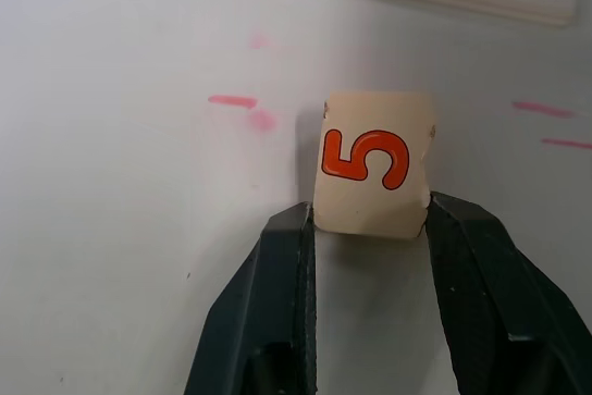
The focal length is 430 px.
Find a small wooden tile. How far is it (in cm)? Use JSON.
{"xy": [371, 188], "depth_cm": 9.8}
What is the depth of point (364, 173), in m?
0.099
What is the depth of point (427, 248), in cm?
10.3
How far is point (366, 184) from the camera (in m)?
0.098
